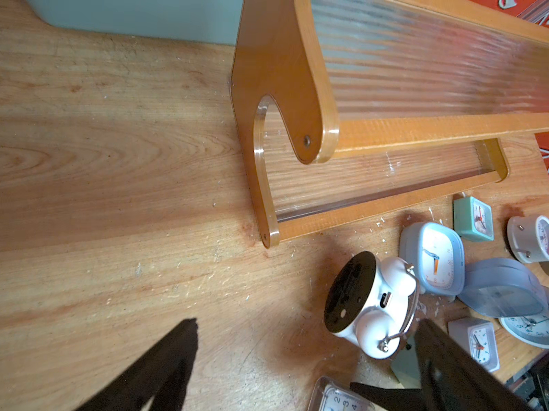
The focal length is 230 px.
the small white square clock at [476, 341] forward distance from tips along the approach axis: 14.4 centimeters
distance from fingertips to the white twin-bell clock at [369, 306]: 12.9 centimeters
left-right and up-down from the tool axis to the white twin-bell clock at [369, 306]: right 5.8 centimeters / down 8.3 centimeters
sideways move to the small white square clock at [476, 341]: right 24.6 centimeters
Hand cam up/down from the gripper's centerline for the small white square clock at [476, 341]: down
